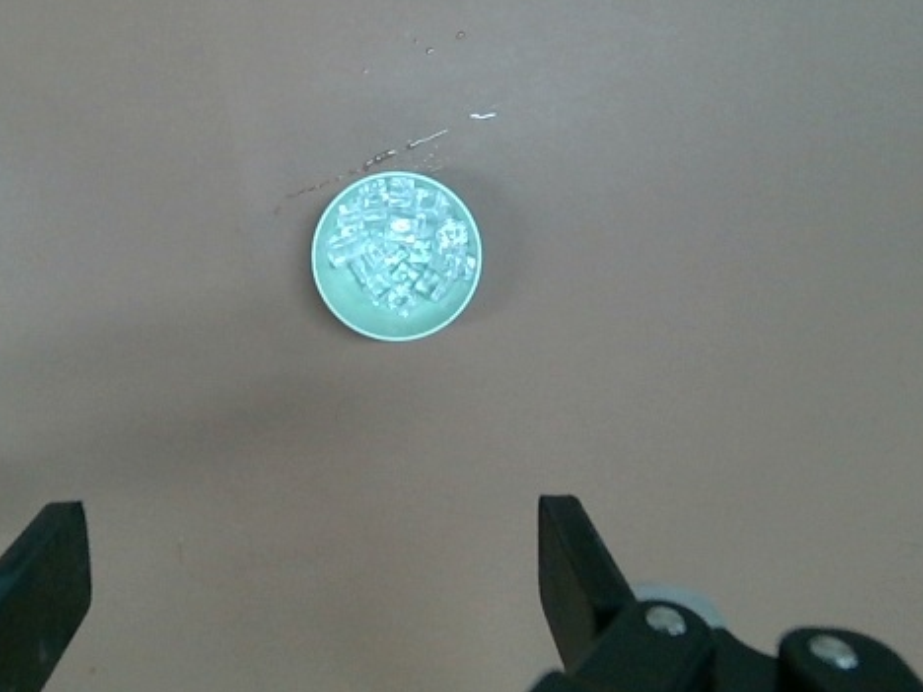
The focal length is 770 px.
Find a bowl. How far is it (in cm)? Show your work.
Position in the image: (332, 286)
Opposite edges: (312, 257), (482, 257)
Apparent size = 482 − 312 = 170 px
Physical size ≈ 13.5 cm
Distance = focal length × physical size / apparent size = 770 × 13.5 / 170 = 61.1 cm
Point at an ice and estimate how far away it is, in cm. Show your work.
Position in the image: (399, 249)
Opposite edges: (351, 192), (450, 291)
Apparent size = √((450 − 351)² + (291 − 192)²) = 140 px
Physical size ≈ 11.3 cm
Distance = focal length × physical size / apparent size = 770 × 11.3 / 140 = 62.1 cm
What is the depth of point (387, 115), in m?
0.645
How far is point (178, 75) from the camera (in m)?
0.646
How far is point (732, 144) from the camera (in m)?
0.640
